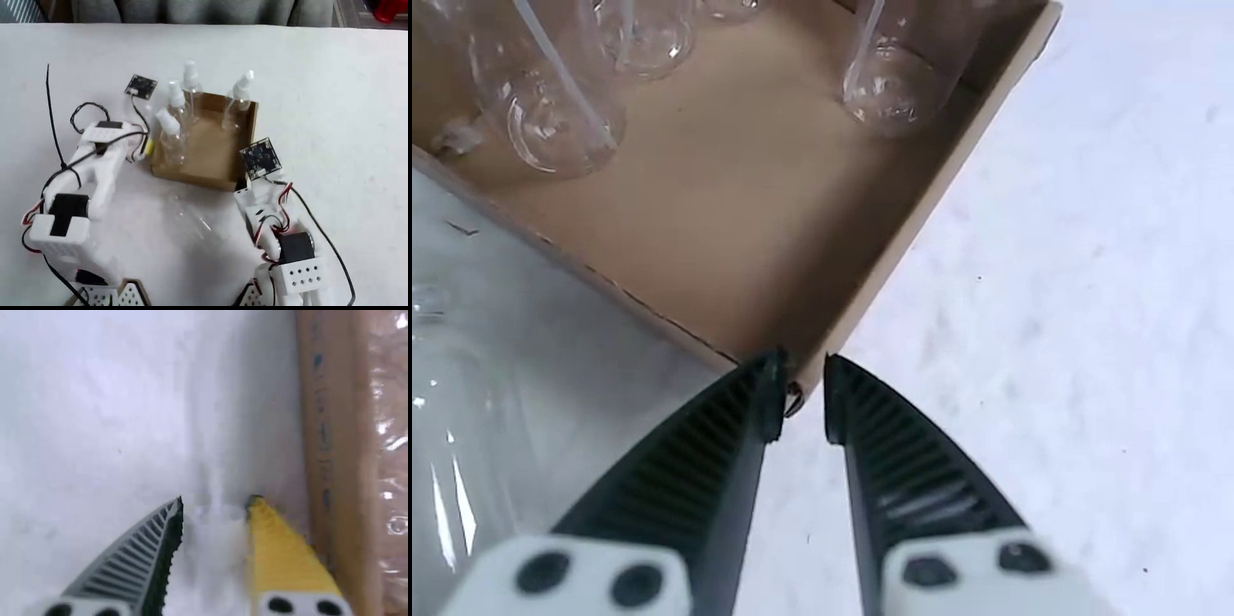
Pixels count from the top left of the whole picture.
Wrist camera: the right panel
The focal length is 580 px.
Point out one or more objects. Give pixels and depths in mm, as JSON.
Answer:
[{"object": "bottle", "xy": [436, 437], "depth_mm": 177}]

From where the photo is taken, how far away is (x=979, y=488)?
95 mm

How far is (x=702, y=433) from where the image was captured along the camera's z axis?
0.11 metres

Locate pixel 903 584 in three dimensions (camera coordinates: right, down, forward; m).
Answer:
(0.009, 0.036, 0.075)

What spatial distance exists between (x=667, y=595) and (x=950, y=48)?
21.7cm

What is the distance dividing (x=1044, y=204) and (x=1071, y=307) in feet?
0.14

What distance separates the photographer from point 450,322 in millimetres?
189

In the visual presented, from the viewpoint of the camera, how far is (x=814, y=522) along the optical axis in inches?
7.31

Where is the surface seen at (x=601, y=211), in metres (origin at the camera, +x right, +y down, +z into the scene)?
(-0.083, -0.035, 0.206)

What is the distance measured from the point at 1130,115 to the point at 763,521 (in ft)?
0.76

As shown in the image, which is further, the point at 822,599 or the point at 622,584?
the point at 822,599

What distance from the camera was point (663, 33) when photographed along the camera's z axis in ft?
0.74

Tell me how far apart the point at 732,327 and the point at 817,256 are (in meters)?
0.04

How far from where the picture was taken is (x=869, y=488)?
0.319 ft

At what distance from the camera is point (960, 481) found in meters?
0.10

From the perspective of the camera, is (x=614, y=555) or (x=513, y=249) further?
(x=513, y=249)

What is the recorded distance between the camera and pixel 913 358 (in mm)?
208
